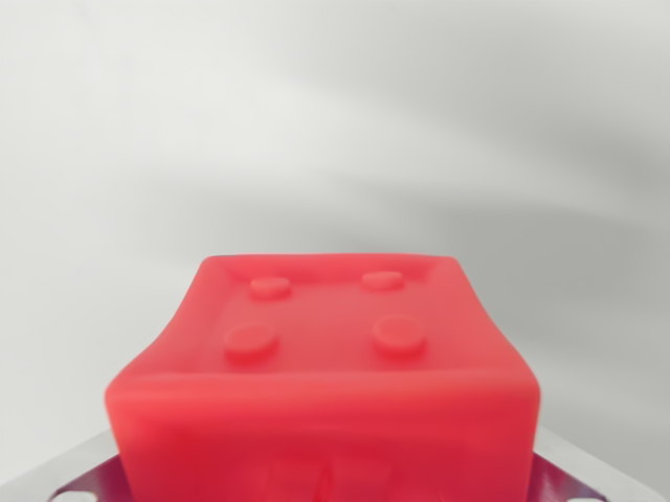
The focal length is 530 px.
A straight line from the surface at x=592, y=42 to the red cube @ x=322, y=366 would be 19.1 centimetres long.
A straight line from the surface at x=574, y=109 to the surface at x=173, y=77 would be 16.0 centimetres long.
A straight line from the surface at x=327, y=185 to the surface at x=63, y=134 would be 10.9 centimetres long.
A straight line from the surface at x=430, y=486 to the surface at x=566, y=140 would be 17.8 centimetres long.
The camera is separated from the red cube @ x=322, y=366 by 7.5 centimetres.
